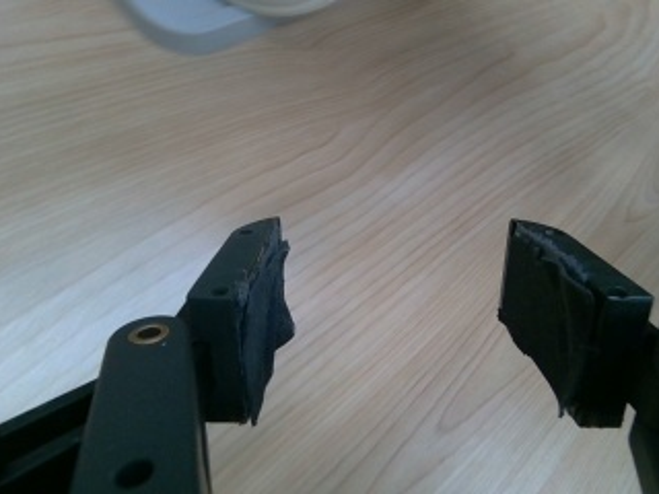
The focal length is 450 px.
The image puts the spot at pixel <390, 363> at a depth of 0.177 m.
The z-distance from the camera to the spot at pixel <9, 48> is 0.176 m.
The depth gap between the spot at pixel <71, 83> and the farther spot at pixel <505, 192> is 0.058 m.
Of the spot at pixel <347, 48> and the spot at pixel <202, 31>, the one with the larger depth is the spot at pixel <347, 48>.
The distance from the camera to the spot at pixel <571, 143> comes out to 0.272 m.
